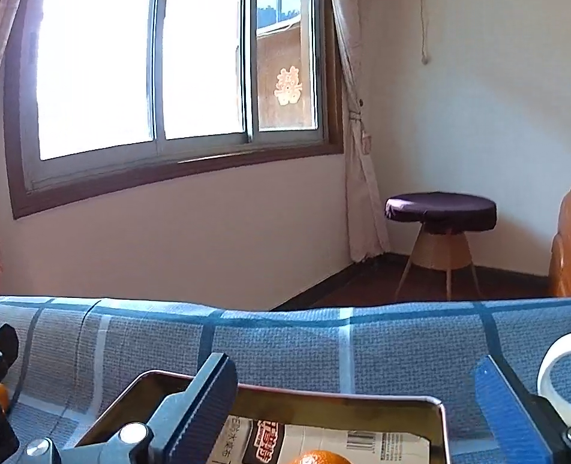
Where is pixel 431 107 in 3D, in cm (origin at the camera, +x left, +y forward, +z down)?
(-90.1, 213.3, -81.5)

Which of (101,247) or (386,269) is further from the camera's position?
(386,269)

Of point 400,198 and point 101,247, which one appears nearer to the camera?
point 101,247

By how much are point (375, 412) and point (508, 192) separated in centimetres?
221.0

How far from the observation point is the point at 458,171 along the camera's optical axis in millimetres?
2126

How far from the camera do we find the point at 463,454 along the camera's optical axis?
0.589ft

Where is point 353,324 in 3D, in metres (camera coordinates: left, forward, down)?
(-0.048, 0.256, 0.067)

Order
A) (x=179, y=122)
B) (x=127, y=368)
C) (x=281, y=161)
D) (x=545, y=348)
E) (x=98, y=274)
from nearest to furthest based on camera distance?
(x=545, y=348)
(x=127, y=368)
(x=98, y=274)
(x=179, y=122)
(x=281, y=161)

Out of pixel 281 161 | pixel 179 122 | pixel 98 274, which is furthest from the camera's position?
pixel 281 161

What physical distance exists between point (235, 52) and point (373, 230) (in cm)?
139.5

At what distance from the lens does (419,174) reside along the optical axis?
228.7 cm

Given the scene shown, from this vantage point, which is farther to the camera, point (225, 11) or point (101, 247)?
point (225, 11)

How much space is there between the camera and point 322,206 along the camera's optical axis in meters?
2.160

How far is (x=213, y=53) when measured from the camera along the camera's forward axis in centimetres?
158.2

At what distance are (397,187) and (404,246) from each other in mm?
402

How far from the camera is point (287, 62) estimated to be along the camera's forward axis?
1.973 meters

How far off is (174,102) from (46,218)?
72.9 centimetres

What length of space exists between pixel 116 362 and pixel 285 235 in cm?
167.4

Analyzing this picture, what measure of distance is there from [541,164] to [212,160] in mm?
1822

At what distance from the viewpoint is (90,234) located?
1151 millimetres

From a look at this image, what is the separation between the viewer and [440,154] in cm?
217.2

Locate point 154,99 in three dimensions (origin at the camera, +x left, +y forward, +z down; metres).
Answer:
(0.537, 1.342, -0.526)

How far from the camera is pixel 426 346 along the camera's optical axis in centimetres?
22.7
